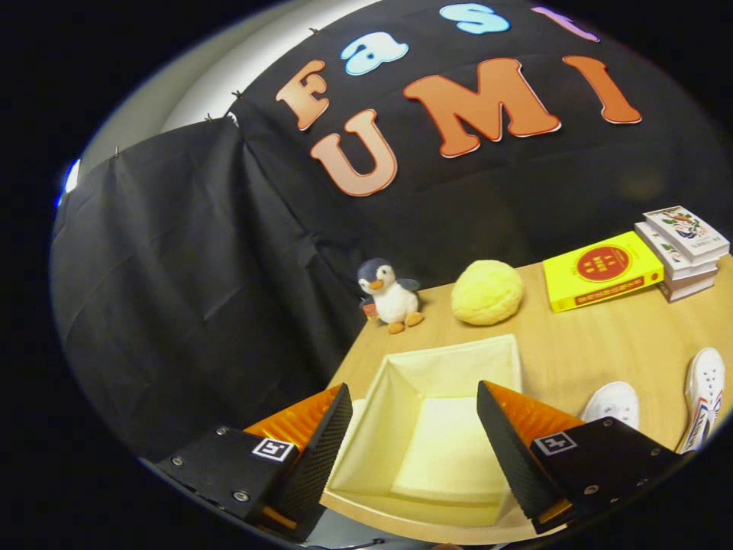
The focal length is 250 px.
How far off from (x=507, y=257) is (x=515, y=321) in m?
0.335

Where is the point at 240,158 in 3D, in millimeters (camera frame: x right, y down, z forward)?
(-618, -615, 945)

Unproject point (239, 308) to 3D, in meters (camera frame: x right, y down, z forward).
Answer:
(-0.521, 0.148, 0.917)

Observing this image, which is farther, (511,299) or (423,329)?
(423,329)

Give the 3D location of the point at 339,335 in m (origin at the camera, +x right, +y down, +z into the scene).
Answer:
(-0.136, 0.327, 1.159)

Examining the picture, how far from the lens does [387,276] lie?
66.0cm

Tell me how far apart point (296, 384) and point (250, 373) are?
233 millimetres

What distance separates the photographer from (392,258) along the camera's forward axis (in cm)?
97.2

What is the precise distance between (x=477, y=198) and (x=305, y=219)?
71.1cm

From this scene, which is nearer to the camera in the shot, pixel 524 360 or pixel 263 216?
pixel 524 360

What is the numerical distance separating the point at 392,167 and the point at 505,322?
0.622 metres

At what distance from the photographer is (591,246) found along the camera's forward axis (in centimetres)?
41.3

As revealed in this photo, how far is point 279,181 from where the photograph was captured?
1.005 meters

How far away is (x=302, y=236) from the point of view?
1.084 metres

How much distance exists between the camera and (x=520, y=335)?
41.8 centimetres

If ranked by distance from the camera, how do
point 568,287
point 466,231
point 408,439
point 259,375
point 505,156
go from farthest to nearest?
point 259,375 > point 466,231 > point 505,156 > point 568,287 > point 408,439

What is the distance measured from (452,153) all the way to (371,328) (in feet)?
2.205

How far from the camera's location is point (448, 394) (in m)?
0.358

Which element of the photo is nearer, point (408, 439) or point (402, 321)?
point (408, 439)

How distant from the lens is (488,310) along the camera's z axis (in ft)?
1.528

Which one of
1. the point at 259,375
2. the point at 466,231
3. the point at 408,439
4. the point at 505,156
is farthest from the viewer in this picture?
the point at 259,375

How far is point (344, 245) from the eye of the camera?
1034 mm

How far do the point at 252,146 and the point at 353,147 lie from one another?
0.586m
